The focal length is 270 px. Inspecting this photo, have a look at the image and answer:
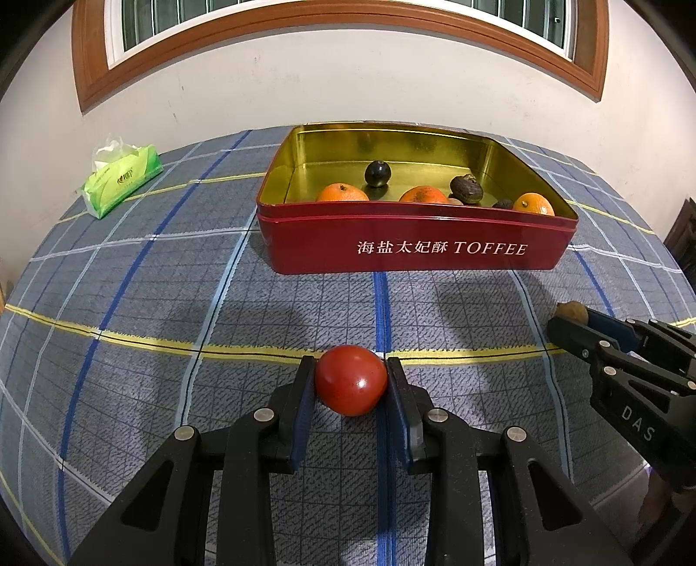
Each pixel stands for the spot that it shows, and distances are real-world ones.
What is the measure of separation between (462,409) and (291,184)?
242 millimetres

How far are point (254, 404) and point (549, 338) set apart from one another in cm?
17.9

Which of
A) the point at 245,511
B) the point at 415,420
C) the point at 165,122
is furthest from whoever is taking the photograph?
the point at 165,122

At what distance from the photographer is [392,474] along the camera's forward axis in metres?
0.10

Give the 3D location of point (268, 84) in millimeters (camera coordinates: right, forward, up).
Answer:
(-181, 442, 469)

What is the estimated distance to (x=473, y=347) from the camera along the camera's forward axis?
0.453 feet

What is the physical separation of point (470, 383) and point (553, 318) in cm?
7.3

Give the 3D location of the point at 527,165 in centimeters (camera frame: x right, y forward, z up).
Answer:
(17.7, 20.1, 12.9)

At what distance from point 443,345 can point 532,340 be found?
6.4 cm

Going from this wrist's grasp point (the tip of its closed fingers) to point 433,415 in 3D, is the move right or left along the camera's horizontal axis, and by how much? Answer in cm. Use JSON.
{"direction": "right", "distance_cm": 2.7}

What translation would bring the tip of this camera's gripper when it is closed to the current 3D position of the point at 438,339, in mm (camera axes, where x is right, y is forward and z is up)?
(49, 11, 10)

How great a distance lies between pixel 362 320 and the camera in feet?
0.49

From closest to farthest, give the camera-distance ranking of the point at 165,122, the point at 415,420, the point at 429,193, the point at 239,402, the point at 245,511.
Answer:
1. the point at 245,511
2. the point at 415,420
3. the point at 239,402
4. the point at 429,193
5. the point at 165,122

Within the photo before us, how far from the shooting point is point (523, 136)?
1.751ft

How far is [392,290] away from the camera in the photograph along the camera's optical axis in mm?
164

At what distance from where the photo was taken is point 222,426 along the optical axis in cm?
11.0

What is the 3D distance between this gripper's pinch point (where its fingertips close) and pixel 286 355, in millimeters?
34

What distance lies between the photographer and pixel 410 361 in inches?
5.27

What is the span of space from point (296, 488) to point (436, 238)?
0.503ft

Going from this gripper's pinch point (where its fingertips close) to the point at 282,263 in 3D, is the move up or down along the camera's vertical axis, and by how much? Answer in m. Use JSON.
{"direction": "up", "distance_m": 0.055}

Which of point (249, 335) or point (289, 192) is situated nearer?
point (249, 335)

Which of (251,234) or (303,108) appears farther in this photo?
(303,108)

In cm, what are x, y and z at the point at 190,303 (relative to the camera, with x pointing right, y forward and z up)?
(-10.7, 15.8, -0.6)

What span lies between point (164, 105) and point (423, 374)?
770 mm

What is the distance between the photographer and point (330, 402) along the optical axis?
0.10 m

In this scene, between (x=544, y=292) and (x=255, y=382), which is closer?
(x=255, y=382)

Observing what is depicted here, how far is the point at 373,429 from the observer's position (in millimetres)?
111
